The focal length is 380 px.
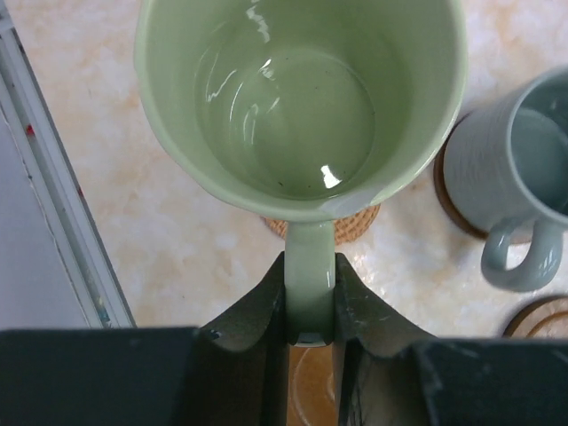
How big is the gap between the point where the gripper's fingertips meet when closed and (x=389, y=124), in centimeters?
6.1

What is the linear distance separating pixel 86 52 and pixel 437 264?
329mm

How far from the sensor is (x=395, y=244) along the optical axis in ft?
0.953

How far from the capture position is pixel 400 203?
29.3 centimetres

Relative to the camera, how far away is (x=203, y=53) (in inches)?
5.47

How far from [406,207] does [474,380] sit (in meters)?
0.272

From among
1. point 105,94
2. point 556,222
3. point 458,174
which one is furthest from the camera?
point 105,94

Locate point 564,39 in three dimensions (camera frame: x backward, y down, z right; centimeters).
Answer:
(-29.2, -14.1, 22.7)

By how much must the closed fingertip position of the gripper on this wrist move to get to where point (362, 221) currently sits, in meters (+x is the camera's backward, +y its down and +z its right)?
(-0.141, -0.013, 0.049)

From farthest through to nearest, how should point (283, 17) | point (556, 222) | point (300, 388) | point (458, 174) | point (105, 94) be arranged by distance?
1. point (105, 94)
2. point (300, 388)
3. point (458, 174)
4. point (556, 222)
5. point (283, 17)

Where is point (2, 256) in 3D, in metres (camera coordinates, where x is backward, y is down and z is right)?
(-0.272, 0.030, -0.190)

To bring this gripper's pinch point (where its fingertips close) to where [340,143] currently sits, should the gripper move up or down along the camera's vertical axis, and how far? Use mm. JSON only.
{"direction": "up", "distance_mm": 49}

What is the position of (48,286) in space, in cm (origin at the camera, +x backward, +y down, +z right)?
(-30.0, 5.5, -17.7)

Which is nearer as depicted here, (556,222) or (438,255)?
(556,222)

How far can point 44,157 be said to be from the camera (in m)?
0.334

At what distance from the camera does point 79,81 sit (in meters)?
0.322

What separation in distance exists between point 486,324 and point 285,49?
0.812 ft

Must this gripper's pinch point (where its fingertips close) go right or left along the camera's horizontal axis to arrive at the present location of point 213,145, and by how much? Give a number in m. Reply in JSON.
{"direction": "left", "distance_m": 0.038}

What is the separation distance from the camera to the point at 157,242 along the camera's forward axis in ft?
1.002

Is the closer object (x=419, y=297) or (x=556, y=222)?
(x=556, y=222)

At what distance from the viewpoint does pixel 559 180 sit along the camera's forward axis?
270mm

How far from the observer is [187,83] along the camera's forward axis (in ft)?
0.443

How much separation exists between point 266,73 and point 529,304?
0.259 metres

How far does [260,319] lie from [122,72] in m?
0.300

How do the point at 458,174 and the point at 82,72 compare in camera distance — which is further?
the point at 82,72

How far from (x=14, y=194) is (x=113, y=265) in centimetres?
9.3

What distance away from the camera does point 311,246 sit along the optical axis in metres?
0.116
